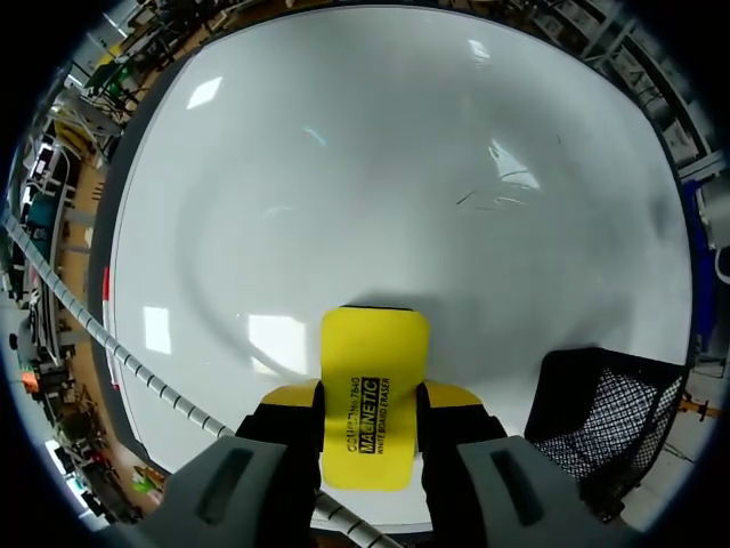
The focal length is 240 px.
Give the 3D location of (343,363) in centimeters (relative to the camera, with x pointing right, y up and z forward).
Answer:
(-1.2, -3.6, 9.8)

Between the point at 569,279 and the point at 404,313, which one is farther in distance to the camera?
the point at 569,279

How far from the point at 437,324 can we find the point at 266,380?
11.1 cm

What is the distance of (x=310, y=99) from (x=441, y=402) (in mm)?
209

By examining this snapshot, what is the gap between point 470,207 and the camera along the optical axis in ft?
0.440

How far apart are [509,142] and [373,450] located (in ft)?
0.701

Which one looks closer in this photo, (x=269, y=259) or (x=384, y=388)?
(x=384, y=388)

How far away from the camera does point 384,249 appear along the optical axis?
0.135 meters

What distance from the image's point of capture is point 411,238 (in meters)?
0.135

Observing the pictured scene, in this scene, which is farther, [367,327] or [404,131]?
[404,131]

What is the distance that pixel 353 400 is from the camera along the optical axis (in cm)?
9.5

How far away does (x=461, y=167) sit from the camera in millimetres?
136

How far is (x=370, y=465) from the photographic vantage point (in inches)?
3.64

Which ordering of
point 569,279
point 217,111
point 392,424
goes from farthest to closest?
point 217,111
point 569,279
point 392,424

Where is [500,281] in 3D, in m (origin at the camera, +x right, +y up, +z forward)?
(0.078, -0.001, 0.131)

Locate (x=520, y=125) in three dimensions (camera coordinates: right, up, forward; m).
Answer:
(0.121, 0.125, 0.137)

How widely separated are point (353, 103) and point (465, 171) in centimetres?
9.6

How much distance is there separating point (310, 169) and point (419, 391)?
0.140 metres

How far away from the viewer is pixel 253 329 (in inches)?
5.31

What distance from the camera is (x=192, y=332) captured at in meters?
0.137

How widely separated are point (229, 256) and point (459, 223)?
146 millimetres

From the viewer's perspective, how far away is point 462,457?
47 mm

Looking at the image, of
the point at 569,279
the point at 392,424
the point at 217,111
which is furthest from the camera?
the point at 217,111
